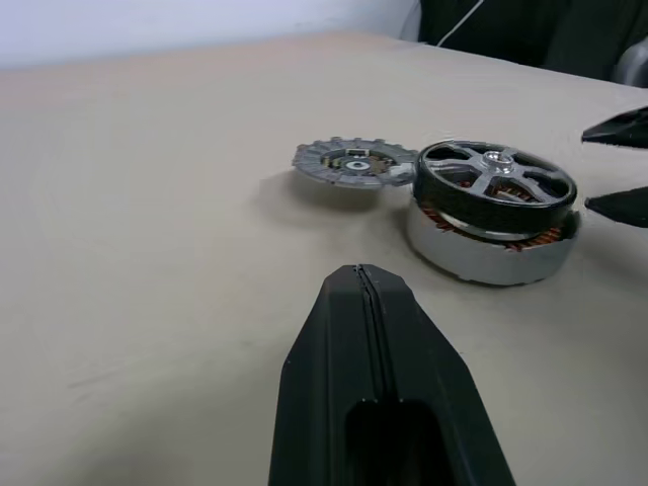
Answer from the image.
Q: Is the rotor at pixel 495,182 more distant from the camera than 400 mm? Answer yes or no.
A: no
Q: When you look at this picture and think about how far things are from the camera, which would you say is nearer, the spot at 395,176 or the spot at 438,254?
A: spot at 438,254
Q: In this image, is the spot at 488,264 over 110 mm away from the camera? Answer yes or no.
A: yes
